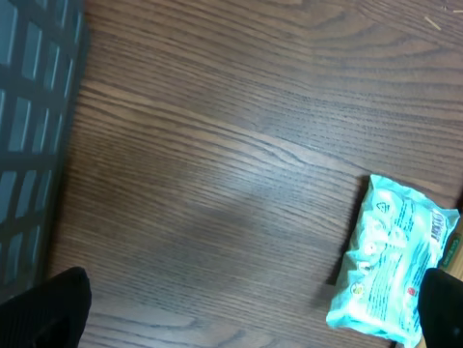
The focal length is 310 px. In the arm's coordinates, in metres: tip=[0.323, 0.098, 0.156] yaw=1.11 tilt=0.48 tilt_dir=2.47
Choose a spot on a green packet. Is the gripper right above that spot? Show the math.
Green packet: at (404, 226)
Going straight down, the gripper lands at: (228, 217)
Error right in the picture ≈ 0.140 m
Error up in the picture ≈ -0.005 m
Picture right, in the arm's axes = (cos(yaw), sin(yaw)) = (cos(1.11), sin(1.11)) = (0.445, 0.896)
Picture up, in the arm's axes = (-sin(yaw), cos(yaw)) = (-0.896, 0.445)
Move = error right × picture right + error up × picture up = 0.140 × (0.445, 0.896) + (-0.005) × (-0.896, 0.445) = (0.067, 0.123) m
Goal = tip + move = (0.323, 0.098) + (0.067, 0.123) = (0.390, 0.221) m
Length of the move = √(0.067² + 0.123²) = 0.140 m
Lined up (within 0.02 m)? 0.140 ≥ 0.02, so no
